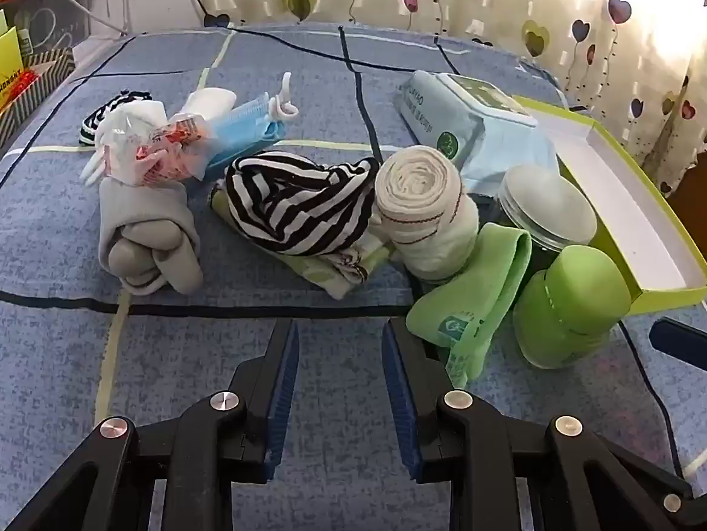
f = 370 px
[INFO] the black-and-white striped cloth at 294,205 length estimate: 0.073 meters
[INFO] estimated 3D distance, the black-and-white striped cloth at 294,205 to the green cloth at 461,314: 0.093 meters
